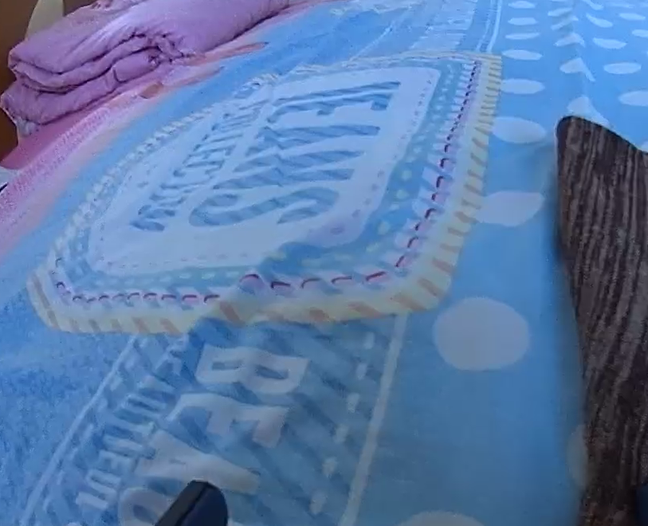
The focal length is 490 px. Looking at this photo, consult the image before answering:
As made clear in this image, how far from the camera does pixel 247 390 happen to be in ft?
0.51

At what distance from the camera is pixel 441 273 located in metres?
0.17

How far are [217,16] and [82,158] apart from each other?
1.646ft

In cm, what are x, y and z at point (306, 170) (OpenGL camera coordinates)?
(-1.1, 5.2, -27.0)

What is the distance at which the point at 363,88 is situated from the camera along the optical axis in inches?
13.80

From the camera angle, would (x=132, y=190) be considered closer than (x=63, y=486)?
No

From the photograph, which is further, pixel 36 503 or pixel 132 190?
pixel 132 190

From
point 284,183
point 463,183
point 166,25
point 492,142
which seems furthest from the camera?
point 166,25

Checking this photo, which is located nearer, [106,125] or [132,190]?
[132,190]

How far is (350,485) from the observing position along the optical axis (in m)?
0.12

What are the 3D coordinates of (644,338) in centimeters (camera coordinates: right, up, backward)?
(9.2, -1.9, -11.8)

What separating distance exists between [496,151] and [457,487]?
6.91 inches

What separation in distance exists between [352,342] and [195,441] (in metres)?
0.06

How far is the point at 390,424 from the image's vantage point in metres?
0.13

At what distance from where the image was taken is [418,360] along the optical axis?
14.2 cm

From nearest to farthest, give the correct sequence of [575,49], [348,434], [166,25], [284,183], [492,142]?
[348,434] < [492,142] < [284,183] < [575,49] < [166,25]

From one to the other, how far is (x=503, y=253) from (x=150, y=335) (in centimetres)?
14.5

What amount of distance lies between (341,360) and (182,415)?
0.189ft

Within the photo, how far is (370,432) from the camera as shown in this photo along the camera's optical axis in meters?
0.13

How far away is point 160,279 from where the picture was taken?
22.9 centimetres

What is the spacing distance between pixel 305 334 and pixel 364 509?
6.9 cm

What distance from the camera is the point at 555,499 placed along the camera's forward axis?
3.77 inches

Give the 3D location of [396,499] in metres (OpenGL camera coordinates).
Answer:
(0.017, -0.058, -0.110)
